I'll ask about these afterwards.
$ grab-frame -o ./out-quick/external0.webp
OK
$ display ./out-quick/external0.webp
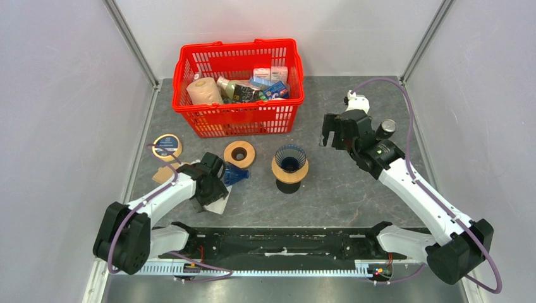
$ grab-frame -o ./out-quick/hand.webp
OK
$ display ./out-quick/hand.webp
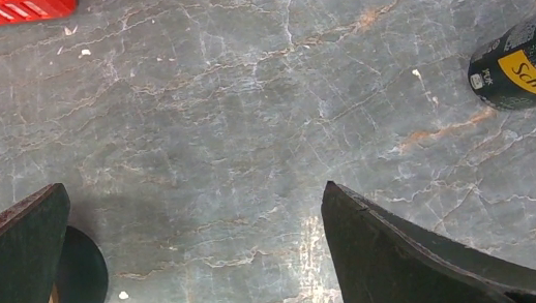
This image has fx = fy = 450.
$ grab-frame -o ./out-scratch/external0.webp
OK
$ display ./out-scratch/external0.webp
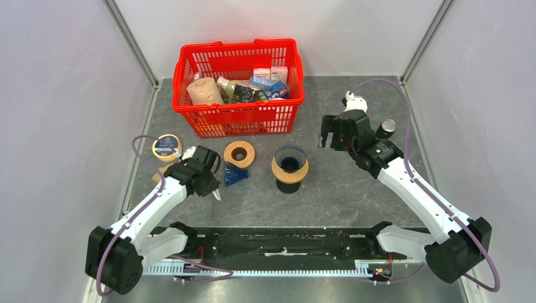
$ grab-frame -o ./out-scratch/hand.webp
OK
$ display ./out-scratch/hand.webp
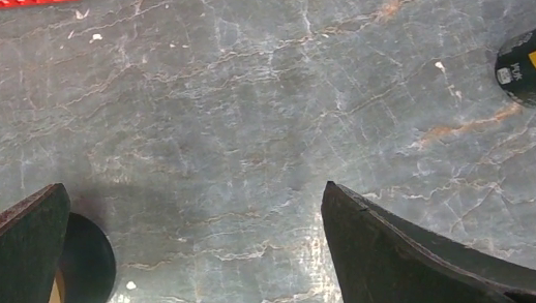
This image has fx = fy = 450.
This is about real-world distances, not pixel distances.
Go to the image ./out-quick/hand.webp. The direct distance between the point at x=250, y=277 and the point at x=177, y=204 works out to 3.2 in.
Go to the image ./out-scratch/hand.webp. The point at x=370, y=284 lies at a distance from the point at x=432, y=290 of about 1.2 in.
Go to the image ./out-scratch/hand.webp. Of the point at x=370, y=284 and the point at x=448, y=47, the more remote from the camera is the point at x=448, y=47.
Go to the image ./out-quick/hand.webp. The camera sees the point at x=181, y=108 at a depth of 14.1 in.
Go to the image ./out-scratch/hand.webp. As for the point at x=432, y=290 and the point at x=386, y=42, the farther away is the point at x=386, y=42.
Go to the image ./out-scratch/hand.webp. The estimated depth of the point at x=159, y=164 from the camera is 13.7 in.
